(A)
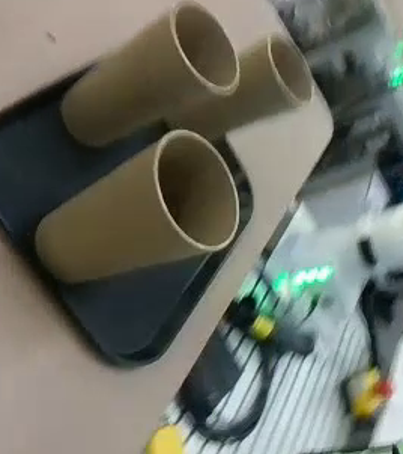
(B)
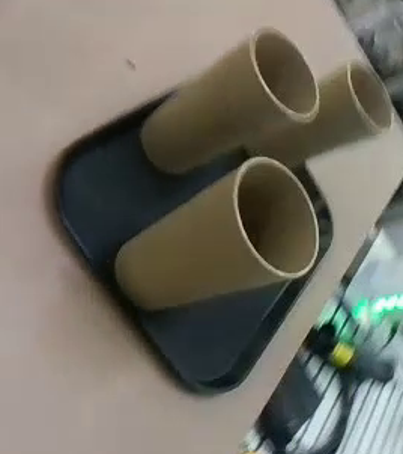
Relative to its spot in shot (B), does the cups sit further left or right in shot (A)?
Left
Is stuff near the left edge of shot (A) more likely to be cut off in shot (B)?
No
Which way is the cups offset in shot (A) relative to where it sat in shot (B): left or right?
Left
